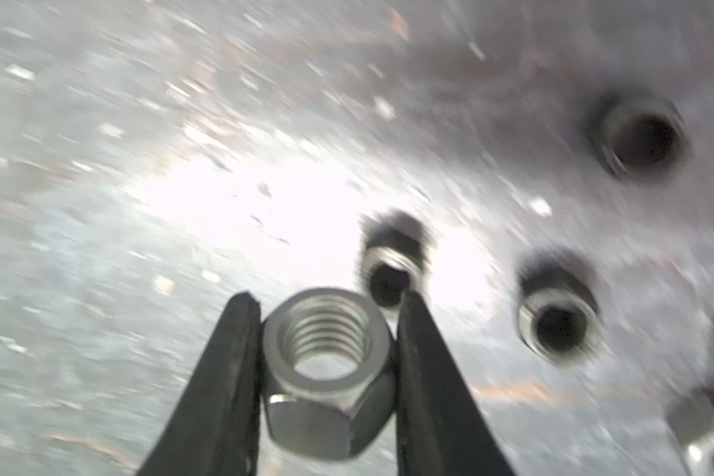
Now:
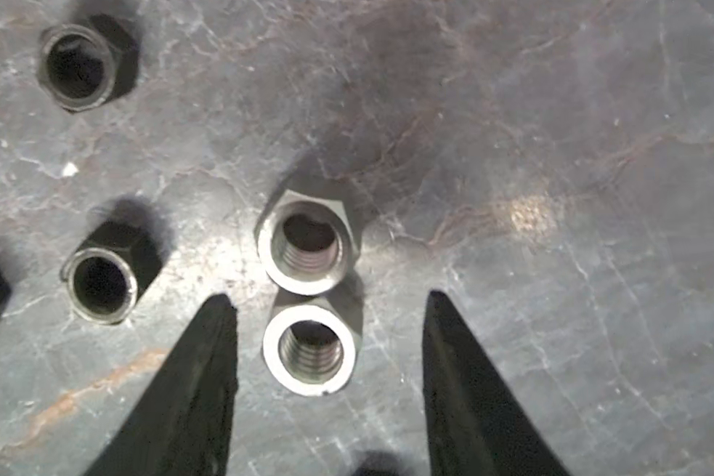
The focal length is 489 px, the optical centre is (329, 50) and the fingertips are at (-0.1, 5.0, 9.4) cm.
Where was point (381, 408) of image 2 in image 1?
out of view
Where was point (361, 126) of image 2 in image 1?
out of view
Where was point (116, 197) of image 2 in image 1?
[573, 248]
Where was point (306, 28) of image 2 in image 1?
out of view
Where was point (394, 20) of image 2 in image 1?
out of view
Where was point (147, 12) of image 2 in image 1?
[696, 113]
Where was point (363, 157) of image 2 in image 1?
out of view
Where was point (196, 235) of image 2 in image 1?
[636, 314]
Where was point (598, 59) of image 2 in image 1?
out of view
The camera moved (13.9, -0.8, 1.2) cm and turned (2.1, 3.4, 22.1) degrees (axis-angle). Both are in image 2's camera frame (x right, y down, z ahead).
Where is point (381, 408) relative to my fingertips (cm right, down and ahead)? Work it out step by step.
Match in image 1: out of view, so can't triangulate
Estimated depth ≈ 13.5 cm
Right of the camera ≈ 1.5 cm
Down from the camera ≈ 9.3 cm
Offset = (right, down, depth) - fingertips = (1.5, 9.3, 13.5) - (-0.1, 5.0, 9.4) = (1.6, 4.3, 4.1) cm
Between the fingers? no
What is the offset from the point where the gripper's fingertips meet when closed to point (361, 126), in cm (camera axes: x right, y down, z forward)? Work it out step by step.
Match in image 1: out of view, so can't triangulate
Estimated depth ≈ 12.5 cm
Right of the camera = (x - centre x) · depth / focal length = (361 - 329) · 12.5 / 489 = 0.8 cm
Down from the camera = (y - centre y) · depth / focal length = (126 - 50) · 12.5 / 489 = 1.9 cm
Offset = (right, down, depth) - fingertips = (0.8, 1.9, 12.5) - (-0.1, 5.0, 9.4) = (0.9, -3.1, 3.1) cm
Between the fingers? no
